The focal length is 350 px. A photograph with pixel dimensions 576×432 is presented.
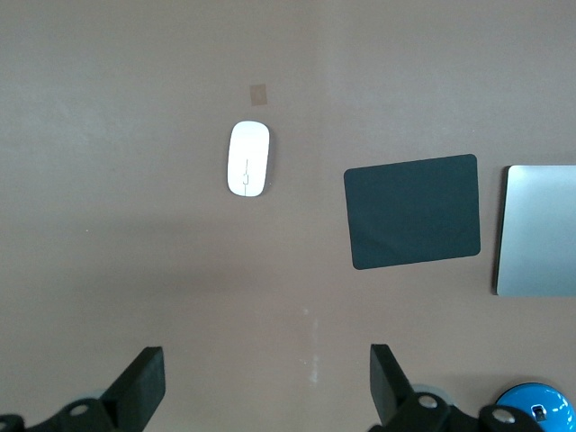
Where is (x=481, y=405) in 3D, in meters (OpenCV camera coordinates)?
(0.335, 0.327, 0.608)

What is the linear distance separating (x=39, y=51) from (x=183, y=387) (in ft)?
1.898

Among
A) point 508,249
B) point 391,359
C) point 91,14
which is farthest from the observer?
point 508,249

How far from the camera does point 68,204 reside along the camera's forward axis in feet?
1.805

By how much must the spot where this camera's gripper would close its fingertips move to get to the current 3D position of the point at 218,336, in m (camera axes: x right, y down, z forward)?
(-0.112, 0.134, 0.422)

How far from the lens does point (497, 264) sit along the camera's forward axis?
1.850ft

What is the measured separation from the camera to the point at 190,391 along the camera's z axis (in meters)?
0.604

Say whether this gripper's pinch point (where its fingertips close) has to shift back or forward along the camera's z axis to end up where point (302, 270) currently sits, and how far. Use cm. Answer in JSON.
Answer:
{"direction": "forward", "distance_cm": 40.3}

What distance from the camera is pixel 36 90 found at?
0.522 metres

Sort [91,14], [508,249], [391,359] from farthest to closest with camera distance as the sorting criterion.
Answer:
[508,249] → [91,14] → [391,359]

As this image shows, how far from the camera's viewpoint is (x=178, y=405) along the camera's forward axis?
1.997ft

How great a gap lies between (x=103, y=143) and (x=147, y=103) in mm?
94

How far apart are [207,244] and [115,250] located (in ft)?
0.493

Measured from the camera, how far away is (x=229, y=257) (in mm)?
565

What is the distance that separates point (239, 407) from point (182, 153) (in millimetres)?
445

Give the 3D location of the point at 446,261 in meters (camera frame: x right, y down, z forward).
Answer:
(0.253, 0.067, 0.563)

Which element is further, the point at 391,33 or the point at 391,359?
the point at 391,33

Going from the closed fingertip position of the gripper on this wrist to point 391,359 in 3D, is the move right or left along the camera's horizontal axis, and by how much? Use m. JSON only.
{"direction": "right", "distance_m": 0.049}

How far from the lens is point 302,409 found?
0.610 m

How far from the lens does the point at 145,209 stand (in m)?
0.552

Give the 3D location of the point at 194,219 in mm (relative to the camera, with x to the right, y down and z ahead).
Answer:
(-152, -1, 554)

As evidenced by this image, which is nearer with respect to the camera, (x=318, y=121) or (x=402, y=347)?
(x=318, y=121)

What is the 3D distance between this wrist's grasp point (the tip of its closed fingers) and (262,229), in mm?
397

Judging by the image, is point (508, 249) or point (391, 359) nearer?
point (391, 359)

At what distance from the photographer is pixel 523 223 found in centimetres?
54.7

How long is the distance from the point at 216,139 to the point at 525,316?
0.583 meters

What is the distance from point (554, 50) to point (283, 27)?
0.402 m
